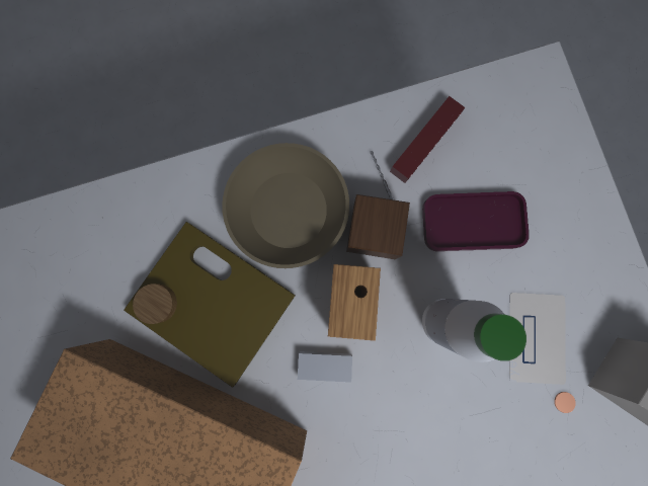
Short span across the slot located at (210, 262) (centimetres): 1.9
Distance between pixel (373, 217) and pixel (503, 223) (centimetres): 14.3
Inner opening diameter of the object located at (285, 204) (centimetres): 11.4
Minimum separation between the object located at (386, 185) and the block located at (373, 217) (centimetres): 0.5
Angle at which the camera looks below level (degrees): 84
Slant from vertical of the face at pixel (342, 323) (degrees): 90
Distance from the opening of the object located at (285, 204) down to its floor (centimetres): 2.7
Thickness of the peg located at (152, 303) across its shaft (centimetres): 3.8
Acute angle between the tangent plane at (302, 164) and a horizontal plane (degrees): 54
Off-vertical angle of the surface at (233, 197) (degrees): 31
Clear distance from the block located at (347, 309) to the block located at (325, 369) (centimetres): 2.2
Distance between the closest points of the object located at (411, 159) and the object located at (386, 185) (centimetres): 0.8
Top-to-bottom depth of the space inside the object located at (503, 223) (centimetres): 0.8
